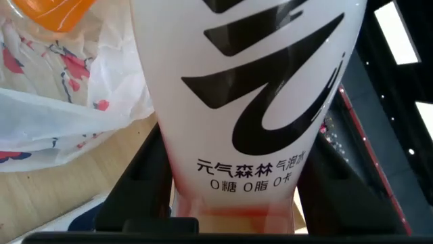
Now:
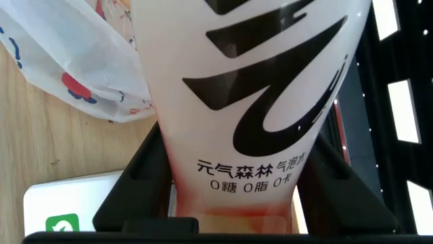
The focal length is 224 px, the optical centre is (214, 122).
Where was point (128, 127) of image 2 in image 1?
[87, 161]
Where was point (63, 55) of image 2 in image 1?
out of view
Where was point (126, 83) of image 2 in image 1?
[57, 129]
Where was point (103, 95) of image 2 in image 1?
[36, 149]
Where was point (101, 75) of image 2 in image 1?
[23, 134]
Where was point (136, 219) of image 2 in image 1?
on the gripper
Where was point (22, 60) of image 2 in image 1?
out of view
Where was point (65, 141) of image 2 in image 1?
[12, 205]
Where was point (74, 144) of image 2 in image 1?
[24, 202]
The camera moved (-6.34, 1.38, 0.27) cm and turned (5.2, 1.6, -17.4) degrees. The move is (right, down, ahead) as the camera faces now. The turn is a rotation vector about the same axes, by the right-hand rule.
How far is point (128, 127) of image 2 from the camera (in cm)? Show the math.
In image 1: (87, 161)
Lens distortion: small
Without the rotation = (87, 161) rotated by (-5.2, -1.6, 17.4) degrees = (68, 141)
Parallax in x = 68 - 128 = -60 px
Pixels from centre = 68 - 214 = -146 px
Depth = (focal length * move right - pixels from centre * move ahead) / parallax = (224 * (-6.34) - (-146) * 0.27) / (-60) = (-1420.16 - (-39.42)) / (-60) = -1380.74 / (-60) = 23.0 cm
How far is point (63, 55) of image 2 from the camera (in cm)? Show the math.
In image 1: out of view, so can't triangulate
Depth by eye ≈ 13.6 cm
